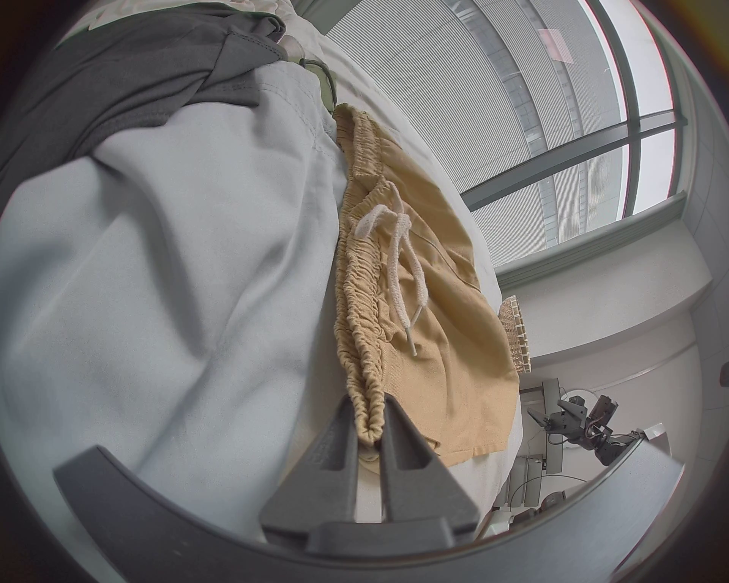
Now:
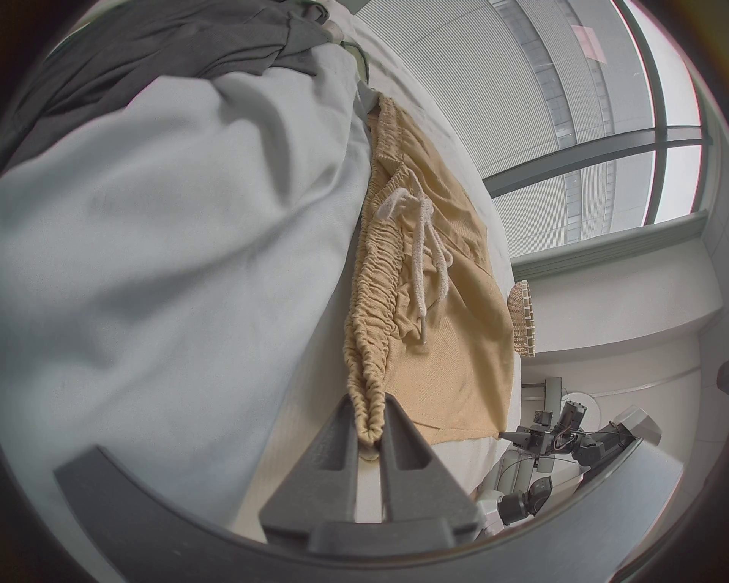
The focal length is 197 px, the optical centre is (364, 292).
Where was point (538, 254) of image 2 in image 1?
[521, 261]
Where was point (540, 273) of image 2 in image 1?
[525, 279]
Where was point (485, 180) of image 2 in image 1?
[463, 194]
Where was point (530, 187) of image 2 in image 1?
[507, 197]
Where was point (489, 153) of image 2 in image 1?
[464, 168]
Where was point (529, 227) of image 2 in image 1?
[509, 236]
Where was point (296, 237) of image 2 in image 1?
[230, 392]
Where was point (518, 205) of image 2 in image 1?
[497, 216]
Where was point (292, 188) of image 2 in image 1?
[204, 329]
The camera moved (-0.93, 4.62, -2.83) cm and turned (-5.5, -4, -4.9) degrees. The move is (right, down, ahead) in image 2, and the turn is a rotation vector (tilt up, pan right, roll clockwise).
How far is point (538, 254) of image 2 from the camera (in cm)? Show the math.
Same point in image 1: (521, 261)
Lens distortion: too large to triangulate
Estimated depth: about 142.3 cm
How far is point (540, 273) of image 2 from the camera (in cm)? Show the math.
Same point in image 1: (525, 279)
Lens distortion: too large to triangulate
Estimated depth: about 153.5 cm
